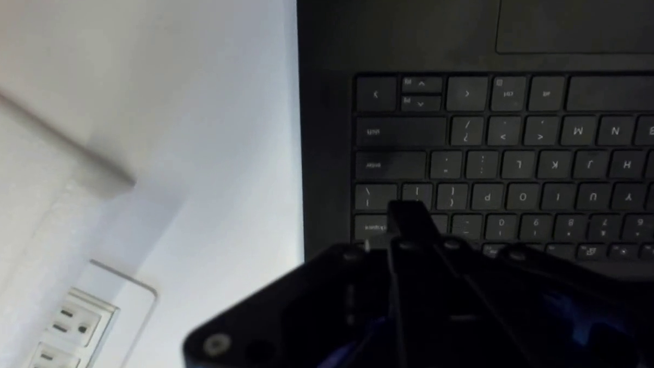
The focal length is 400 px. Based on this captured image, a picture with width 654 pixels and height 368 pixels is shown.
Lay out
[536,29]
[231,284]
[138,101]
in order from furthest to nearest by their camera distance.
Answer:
[231,284] > [138,101] > [536,29]

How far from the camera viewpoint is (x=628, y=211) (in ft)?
0.725

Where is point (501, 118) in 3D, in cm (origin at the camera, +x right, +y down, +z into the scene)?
(8.9, -3.3, 20.4)

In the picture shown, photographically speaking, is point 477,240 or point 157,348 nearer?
point 477,240

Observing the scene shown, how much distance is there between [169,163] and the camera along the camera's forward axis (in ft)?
0.730

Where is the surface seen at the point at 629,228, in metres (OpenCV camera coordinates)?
(0.170, 0.025, 0.222)

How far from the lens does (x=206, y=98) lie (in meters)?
0.211

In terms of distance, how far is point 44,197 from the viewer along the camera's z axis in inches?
8.21

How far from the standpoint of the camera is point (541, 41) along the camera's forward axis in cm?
19.3

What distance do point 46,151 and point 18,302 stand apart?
0.089m

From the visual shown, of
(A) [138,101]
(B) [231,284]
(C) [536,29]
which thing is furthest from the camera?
(B) [231,284]

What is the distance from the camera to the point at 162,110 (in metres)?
0.213

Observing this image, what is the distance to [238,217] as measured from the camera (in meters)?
0.232

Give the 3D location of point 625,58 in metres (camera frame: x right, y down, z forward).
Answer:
(0.146, -0.062, 0.194)

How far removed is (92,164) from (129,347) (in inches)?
4.93

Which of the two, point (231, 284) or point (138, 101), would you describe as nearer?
point (138, 101)

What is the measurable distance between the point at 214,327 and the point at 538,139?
0.614ft

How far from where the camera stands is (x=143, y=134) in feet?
0.714

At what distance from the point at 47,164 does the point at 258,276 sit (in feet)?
0.417

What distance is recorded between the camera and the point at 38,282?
0.723ft

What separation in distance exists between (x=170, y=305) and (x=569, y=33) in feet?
0.881

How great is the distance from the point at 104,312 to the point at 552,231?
273mm
